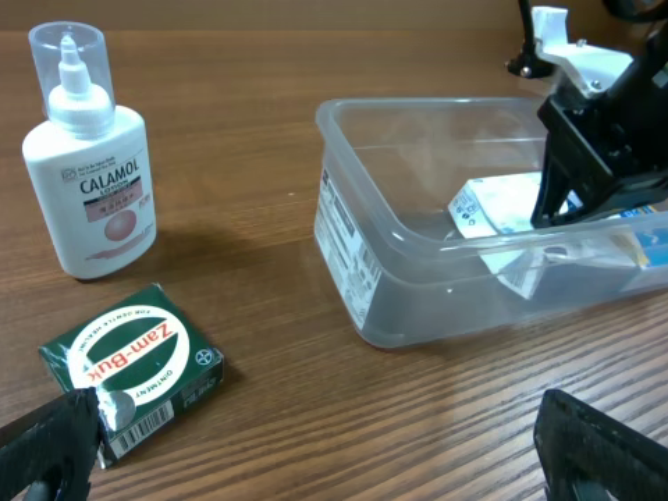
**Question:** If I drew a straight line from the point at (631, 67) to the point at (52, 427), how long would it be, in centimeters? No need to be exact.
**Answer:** 29 centimeters or so.

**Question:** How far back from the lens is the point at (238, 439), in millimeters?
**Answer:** Depth: 219 millimeters.

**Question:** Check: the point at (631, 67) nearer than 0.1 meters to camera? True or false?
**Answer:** False.

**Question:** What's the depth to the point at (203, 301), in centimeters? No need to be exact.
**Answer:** 27 centimeters.

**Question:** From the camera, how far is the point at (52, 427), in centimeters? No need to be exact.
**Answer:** It's about 8 centimeters away.

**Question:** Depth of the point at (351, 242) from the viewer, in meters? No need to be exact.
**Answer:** About 0.25 meters.

